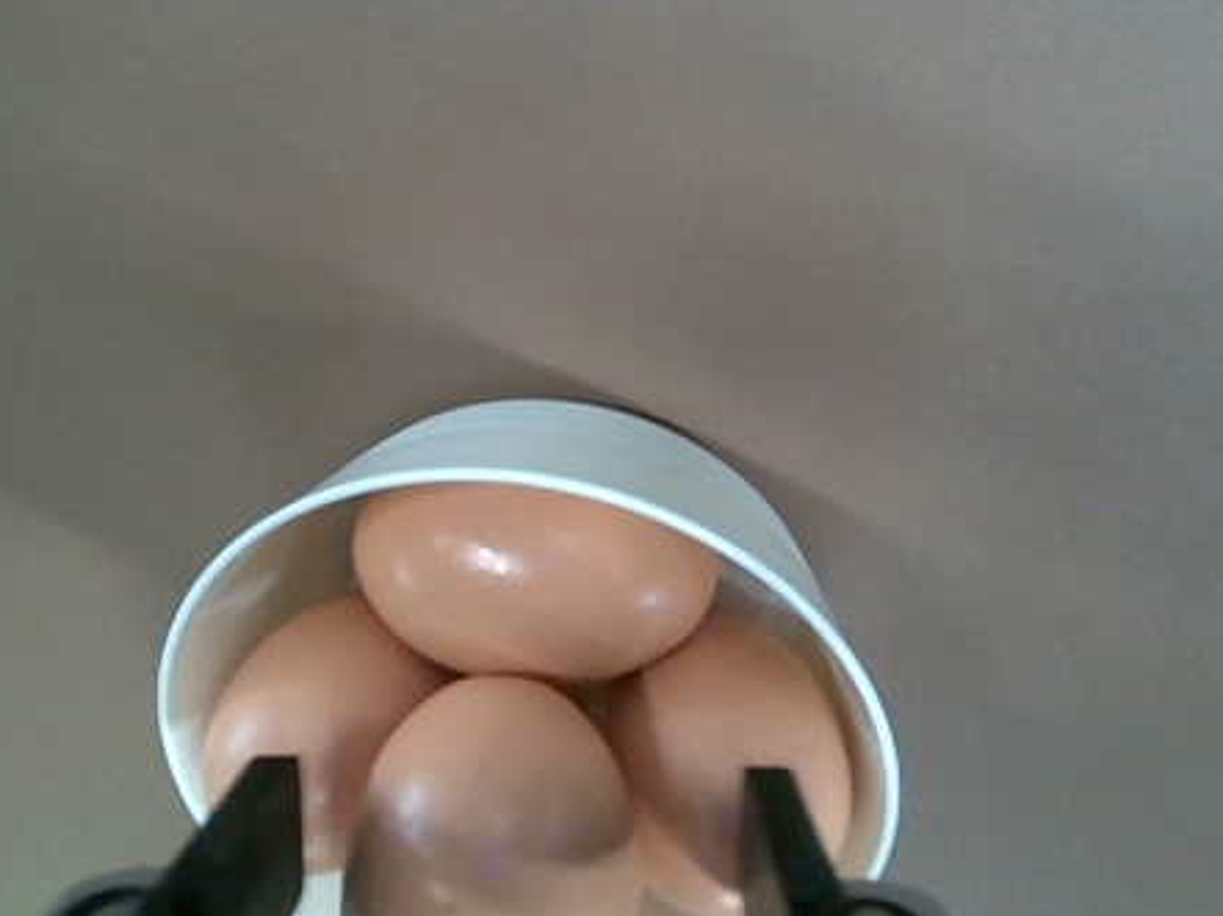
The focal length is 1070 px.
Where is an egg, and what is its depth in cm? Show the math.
Position in the image: (493, 886)
Endpoints: (347, 877), (640, 877)
Apparent span = 640 - 347 = 293 px
Actual span ~ 4.1 cm
Distance = focal length * actual span / apparent span = 1070 * 4.1 / 293 = 15.0 cm
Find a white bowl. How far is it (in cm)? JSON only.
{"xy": [795, 585], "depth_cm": 15.0}
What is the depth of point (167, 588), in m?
0.218
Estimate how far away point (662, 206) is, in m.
0.167
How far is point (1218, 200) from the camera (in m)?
0.156
